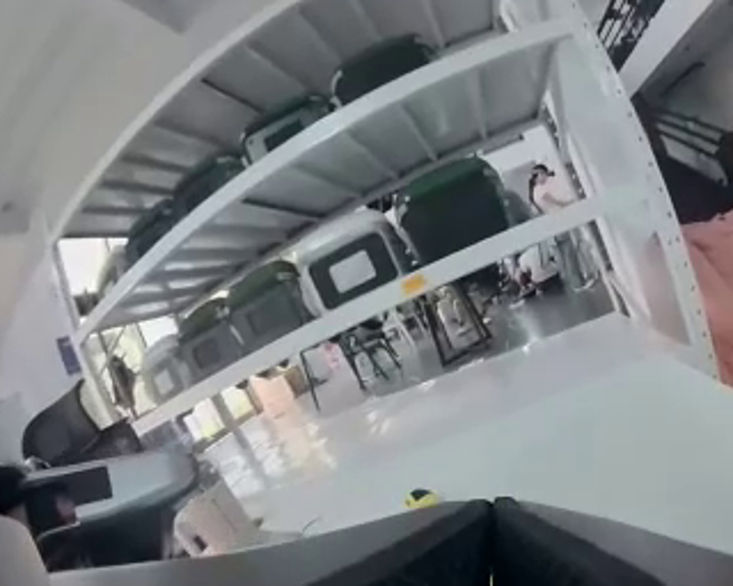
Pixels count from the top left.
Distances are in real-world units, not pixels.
Prompt: how far point 507,10 from point 718,346
Response: approx. 148.3 cm

Prompt: If I'm looking through this camera, how far away is point 243,181?
Response: approx. 94.5 cm

Prompt: which is deeper point 498,246 or point 507,10
Response: point 507,10

Prompt: Tell me how much more distant point 440,161 is than point 337,509.
Response: approx. 89.3 cm

Prompt: Say which is nearer to the lens: point 718,346 or point 379,188.
Response: point 718,346

Prompt: Taking depth into account, what's the distance between point 498,246 and point 337,509?
Response: approx. 60.1 cm

